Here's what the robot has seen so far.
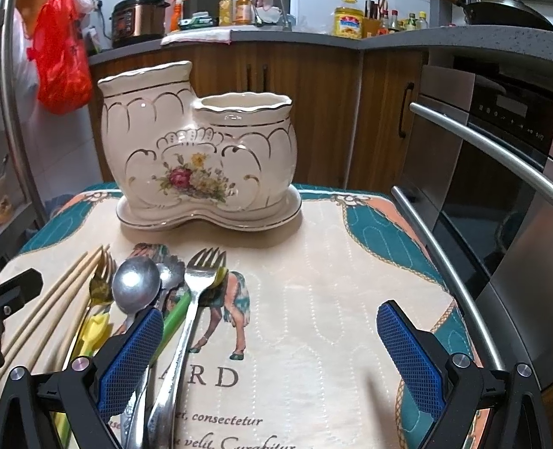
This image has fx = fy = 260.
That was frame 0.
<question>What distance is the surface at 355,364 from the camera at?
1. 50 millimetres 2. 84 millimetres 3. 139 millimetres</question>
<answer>3</answer>
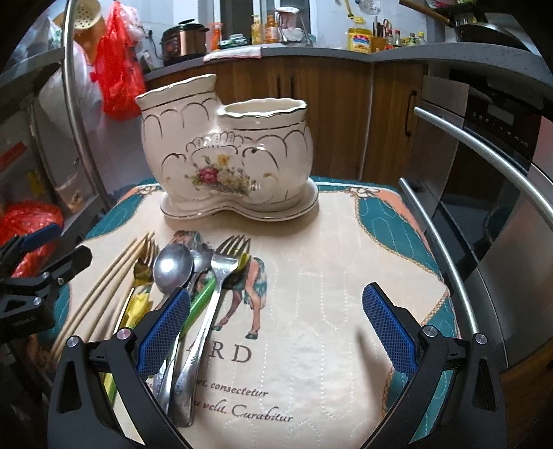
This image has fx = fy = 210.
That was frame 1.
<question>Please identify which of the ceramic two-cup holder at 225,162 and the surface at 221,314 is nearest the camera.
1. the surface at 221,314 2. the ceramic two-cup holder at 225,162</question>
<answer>1</answer>
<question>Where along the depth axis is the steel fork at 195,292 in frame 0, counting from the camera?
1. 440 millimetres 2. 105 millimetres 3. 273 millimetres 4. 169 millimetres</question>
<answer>4</answer>
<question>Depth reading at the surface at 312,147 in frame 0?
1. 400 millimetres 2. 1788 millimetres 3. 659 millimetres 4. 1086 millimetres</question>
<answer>4</answer>
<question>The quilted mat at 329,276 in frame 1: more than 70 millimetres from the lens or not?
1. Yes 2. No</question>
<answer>1</answer>
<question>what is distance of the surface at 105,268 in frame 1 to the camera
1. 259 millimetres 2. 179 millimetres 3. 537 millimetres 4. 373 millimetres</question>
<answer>2</answer>
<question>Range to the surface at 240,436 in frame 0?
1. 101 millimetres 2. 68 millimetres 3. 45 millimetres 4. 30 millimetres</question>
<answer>1</answer>
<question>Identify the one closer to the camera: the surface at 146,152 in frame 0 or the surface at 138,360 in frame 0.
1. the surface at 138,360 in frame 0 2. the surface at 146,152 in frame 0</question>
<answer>1</answer>
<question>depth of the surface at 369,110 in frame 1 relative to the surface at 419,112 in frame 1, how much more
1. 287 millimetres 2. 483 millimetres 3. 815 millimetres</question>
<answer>2</answer>
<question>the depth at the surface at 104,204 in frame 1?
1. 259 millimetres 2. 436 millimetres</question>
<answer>2</answer>
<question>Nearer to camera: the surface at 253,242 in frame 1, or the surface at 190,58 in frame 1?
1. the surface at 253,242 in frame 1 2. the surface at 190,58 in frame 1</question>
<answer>1</answer>
